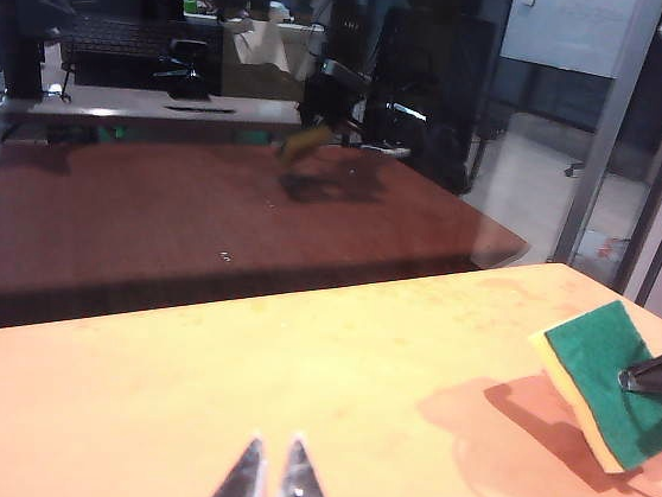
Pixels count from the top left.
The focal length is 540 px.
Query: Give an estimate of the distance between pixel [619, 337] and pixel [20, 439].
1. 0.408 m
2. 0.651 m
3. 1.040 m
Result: 1.
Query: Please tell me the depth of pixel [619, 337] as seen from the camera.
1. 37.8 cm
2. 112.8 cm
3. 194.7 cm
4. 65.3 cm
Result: 1.
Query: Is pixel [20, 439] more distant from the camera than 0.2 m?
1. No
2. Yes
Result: 2.
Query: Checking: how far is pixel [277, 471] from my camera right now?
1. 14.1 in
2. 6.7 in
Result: 1.
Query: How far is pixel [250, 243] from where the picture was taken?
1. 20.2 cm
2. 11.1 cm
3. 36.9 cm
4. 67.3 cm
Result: 4.
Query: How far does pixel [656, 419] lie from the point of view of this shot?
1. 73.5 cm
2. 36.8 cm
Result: 2.
